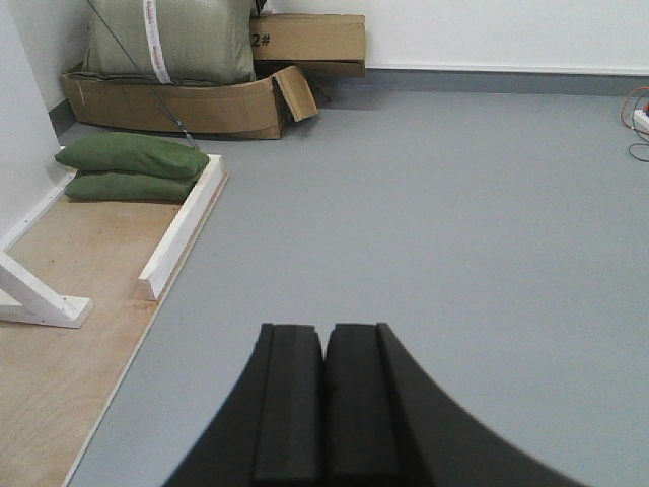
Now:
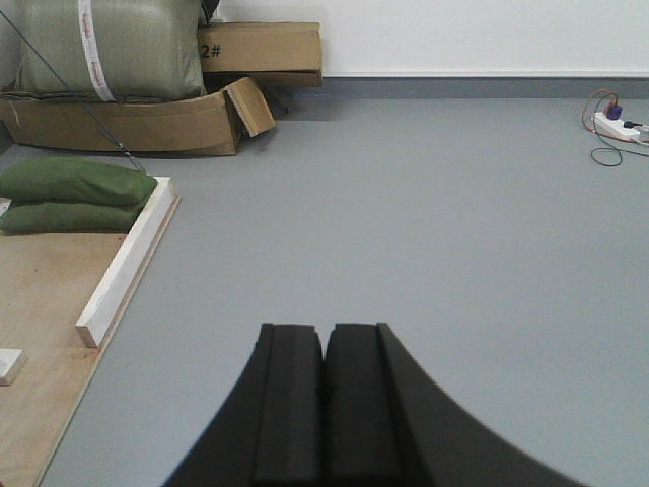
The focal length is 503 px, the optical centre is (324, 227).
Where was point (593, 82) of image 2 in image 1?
[634, 80]
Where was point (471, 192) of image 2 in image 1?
[506, 179]
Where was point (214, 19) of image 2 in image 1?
[264, 10]
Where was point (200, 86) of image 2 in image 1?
[250, 72]
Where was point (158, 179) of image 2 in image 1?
[210, 156]
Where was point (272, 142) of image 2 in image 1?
[314, 128]
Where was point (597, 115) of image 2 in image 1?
[637, 112]
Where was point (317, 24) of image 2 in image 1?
[362, 17]
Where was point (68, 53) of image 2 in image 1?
[132, 37]
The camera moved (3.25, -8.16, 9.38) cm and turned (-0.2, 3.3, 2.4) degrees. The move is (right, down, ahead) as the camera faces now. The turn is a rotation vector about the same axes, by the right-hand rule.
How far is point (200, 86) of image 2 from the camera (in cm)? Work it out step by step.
Match in image 1: (250, 72)
Lens distortion: small
Corrected for the turn = (250, 72) rotated by (0.2, -3.3, -2.4) degrees = (213, 72)
Disparity in y = 72 - 86 = -14 px
Pixels from centre = 72 - 227 = -155 px
Depth = (focal length * move down - pixels from centre * move ahead) / disparity = (503 * (-8.16) - (-155) * 9.38) / (-14) = (-4104.48 - (-1453.9)) / (-14) = -2650.58 / (-14) = 189.3 cm
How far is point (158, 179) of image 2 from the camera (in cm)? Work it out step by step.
Match in image 1: (210, 156)
Lens distortion: small
Corrected for the turn = (210, 156) rotated by (0.2, -3.3, -2.4) degrees = (176, 159)
Disparity in y = 159 - 179 = -20 px
Pixels from centre = 159 - 227 = -68 px
Depth = (focal length * move down - pixels from centre * move ahead) / disparity = (503 * (-8.16) - (-68) * 9.38) / (-20) = (-4104.48 - (-637.84)) / (-20) = -3466.64 / (-20) = 173.3 cm
